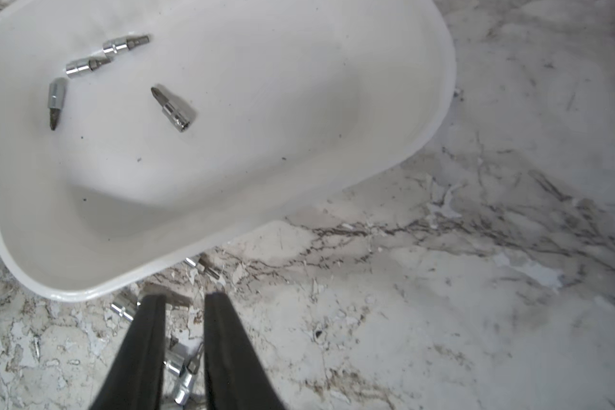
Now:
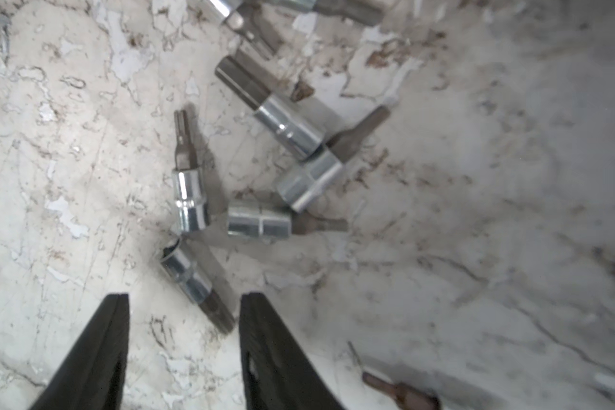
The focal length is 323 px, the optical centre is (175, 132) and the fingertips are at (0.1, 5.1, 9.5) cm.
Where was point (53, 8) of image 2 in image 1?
[60, 327]
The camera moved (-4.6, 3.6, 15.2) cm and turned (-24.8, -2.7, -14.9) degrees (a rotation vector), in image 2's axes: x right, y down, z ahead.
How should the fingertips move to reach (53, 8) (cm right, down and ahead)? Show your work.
Same point in image 1: (60, 327)
Lens distortion: small, but non-square pixels can throw off triangulation
Depth by eye: about 10.3 cm
Right of the camera: about -3.9 cm
Down from the camera: about -3.7 cm
From the fingertips = (right, down, depth) - fingertips = (-3.9, -3.7, 10.3) - (0.1, 5.1, 9.5) = (-4.0, -8.8, 0.8) cm
Between the fingers? no
